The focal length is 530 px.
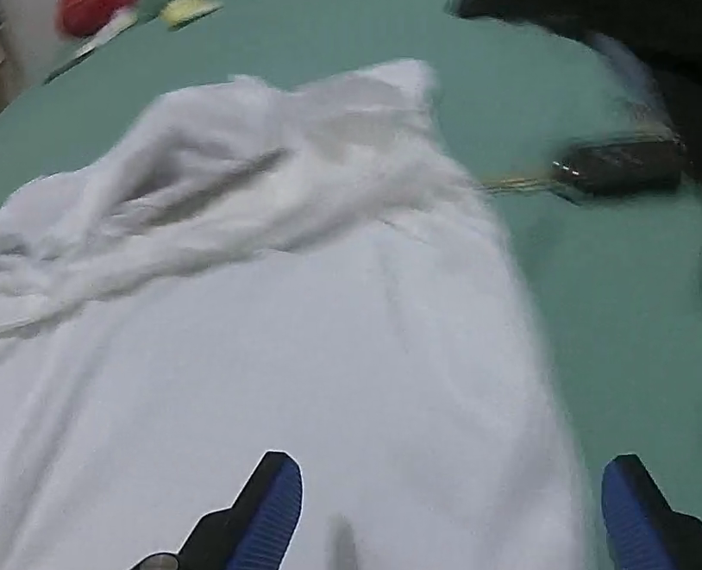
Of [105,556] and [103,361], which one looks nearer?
[105,556]

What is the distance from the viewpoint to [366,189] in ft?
0.845

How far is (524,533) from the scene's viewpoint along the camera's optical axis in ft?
0.424

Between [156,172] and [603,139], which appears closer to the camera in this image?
[603,139]

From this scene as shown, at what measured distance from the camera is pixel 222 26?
0.742 metres

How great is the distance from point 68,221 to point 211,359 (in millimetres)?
238

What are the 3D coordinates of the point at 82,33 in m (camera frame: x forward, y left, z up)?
(1.312, 0.833, 0.749)

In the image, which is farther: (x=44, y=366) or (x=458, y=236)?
(x=44, y=366)

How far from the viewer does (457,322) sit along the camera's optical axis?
7.25 inches

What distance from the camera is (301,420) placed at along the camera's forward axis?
0.572ft

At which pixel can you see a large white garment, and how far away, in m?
[249,377], 0.195 m

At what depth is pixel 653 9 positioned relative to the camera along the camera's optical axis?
25.1 centimetres

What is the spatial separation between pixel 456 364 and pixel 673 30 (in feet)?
0.758

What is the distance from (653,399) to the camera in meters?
0.143

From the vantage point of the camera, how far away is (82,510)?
7.08 inches

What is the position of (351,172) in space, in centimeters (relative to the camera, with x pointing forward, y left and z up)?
(27.5, 0.1, 5.9)

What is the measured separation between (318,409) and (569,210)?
136 mm

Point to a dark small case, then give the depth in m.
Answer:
[615,160], 0.215 m

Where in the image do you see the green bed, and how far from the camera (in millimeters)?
(628,310), 170 millimeters

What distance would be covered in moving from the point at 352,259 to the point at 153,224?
0.161 metres
